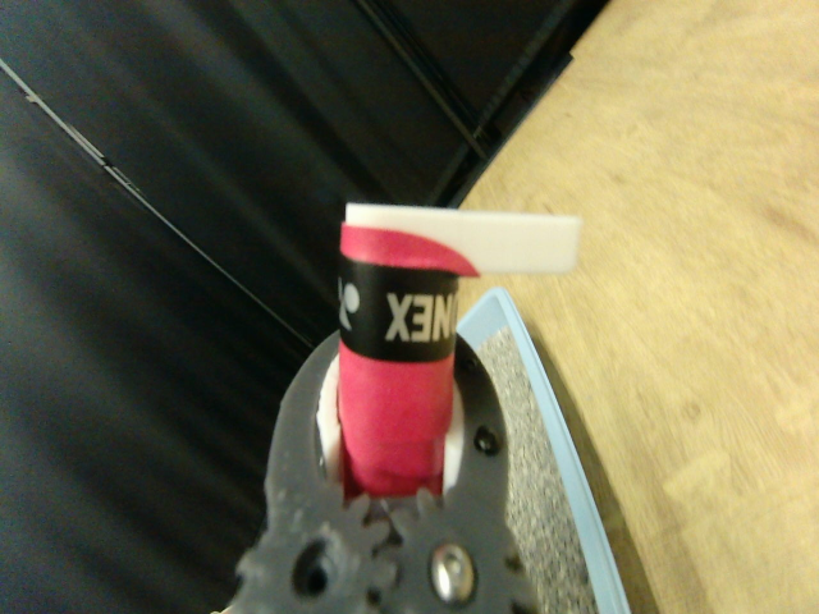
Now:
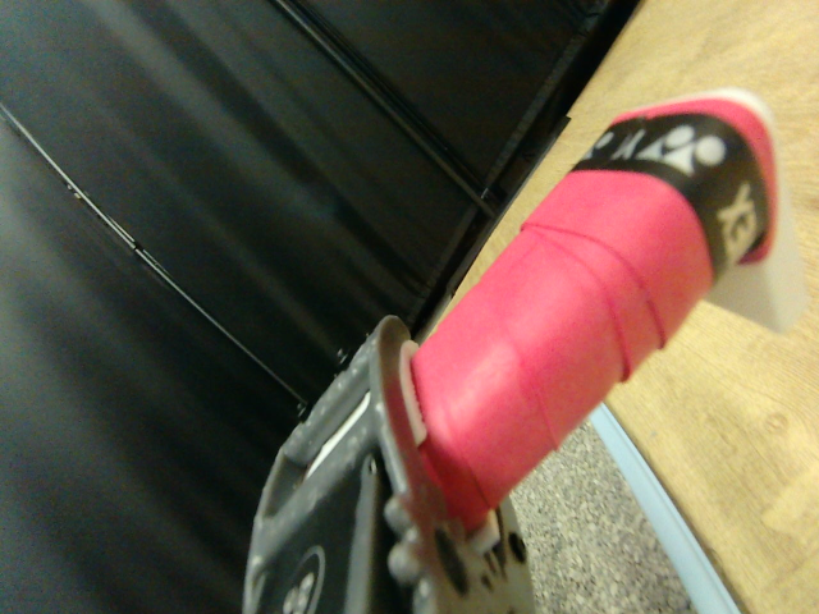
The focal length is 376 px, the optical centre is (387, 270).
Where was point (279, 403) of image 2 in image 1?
[264, 327]
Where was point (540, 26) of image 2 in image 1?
out of view
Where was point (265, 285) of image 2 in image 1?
[247, 217]
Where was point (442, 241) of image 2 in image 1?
[427, 181]
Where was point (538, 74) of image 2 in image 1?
[544, 2]
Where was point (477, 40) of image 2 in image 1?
out of view
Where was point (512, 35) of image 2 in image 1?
out of view
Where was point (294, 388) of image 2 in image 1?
[278, 313]
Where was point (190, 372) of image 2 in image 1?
[175, 299]
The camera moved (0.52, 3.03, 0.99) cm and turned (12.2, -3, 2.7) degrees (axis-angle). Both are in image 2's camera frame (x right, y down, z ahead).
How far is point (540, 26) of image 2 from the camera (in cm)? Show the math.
Match in image 1: out of view, so can't triangulate
Depth ≈ 57.2 cm
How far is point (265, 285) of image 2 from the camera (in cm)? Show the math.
Match in image 1: (247, 217)
Lens distortion: small
Without the rotation = (247, 217) rotated by (-12.2, 3, -2.7) degrees = (269, 304)
Shift in y = 304 - 285 = 19 px
Pixels from centre = 304 - 270 = 34 px
Depth = (focal length * move down - pixels from centre * move ahead) / shift = (376 * 3.03 - 34 * 0.99) / 19 = (1139.28 - 33.66) / 19 = 1105.62 / 19 = 58.2 cm
